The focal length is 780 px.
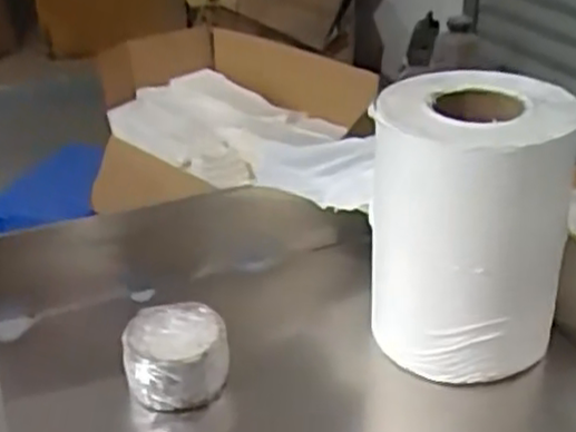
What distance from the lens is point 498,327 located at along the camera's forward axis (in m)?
0.65

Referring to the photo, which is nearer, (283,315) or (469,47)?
(283,315)

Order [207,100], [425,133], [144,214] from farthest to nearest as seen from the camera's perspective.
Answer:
[207,100], [144,214], [425,133]

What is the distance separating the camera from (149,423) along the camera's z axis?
2.214ft

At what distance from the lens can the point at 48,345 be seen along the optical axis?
0.86m

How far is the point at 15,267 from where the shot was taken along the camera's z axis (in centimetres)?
74.9

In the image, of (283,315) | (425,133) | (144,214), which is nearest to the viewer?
(425,133)

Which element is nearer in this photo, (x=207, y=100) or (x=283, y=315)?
(x=283, y=315)

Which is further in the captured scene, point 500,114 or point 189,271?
point 189,271

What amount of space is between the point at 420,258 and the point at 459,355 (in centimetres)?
9.4

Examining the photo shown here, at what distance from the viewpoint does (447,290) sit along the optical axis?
2.130 ft

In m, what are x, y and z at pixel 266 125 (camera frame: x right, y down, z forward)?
(-0.058, -0.248, 2.144)

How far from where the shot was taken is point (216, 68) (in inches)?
92.75

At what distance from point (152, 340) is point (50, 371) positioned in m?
0.25

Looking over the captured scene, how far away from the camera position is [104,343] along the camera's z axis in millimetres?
835

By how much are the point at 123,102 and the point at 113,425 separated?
1444mm

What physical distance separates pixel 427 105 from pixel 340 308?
0.36m

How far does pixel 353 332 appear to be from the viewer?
941mm

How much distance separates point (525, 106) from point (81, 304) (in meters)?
0.46

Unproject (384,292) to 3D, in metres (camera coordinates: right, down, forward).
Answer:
(0.088, 0.070, 0.711)

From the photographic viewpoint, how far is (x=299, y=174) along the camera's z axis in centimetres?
83.1

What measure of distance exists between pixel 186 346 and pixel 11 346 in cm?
29.6

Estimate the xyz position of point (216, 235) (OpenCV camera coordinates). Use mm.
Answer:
(-74, 20, 824)
